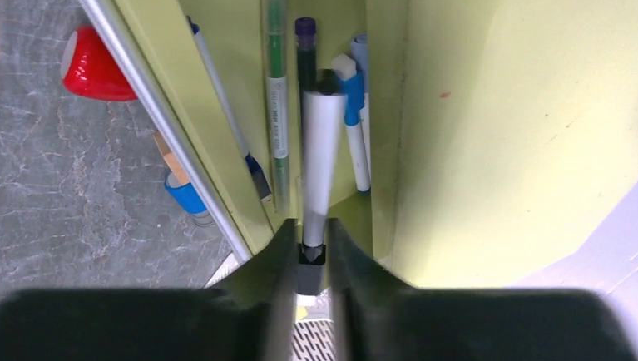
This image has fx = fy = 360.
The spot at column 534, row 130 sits 11cm from the camera.
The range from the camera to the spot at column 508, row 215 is 15cm.
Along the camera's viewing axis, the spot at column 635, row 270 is 43cm out.
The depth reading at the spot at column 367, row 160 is 23cm.
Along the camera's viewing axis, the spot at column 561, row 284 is 47cm out.
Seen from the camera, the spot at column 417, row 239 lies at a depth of 14cm.
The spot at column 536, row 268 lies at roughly 23cm from the camera.
